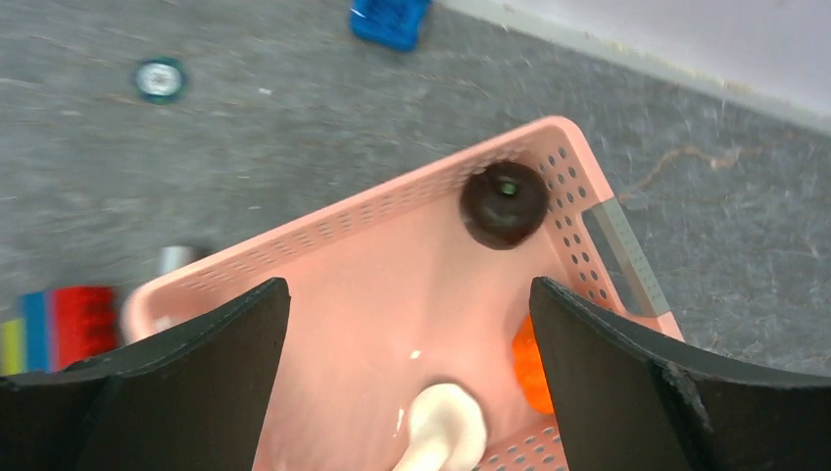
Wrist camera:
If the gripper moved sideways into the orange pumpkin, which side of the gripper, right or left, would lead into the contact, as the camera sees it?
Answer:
Right
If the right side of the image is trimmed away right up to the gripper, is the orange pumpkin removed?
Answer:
Yes
